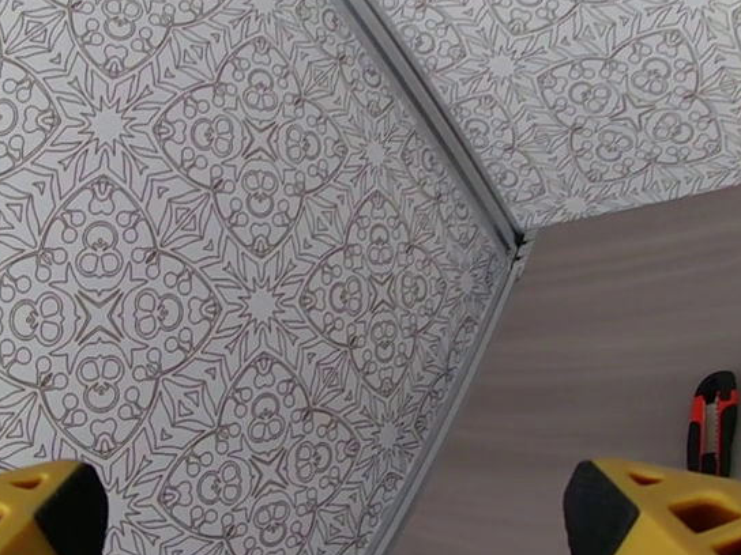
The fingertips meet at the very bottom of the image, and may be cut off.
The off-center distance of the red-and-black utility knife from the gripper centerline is 30 centimetres to the right.
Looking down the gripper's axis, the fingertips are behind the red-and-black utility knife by 18 centimetres.
